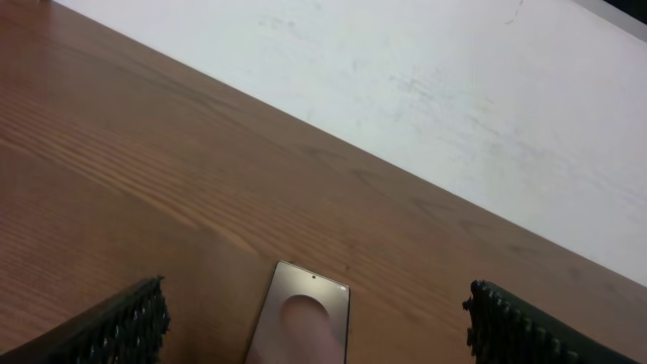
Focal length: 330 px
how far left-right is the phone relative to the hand left 21 mm
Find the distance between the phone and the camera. 267 mm
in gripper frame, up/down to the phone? down 159 mm
